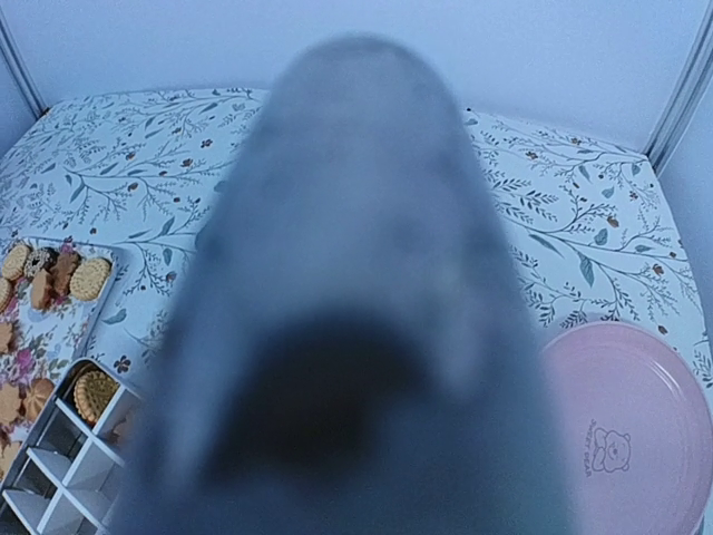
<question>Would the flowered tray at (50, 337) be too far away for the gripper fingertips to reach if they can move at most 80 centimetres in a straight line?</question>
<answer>No</answer>
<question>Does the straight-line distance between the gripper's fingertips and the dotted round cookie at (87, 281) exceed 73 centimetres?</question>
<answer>No</answer>
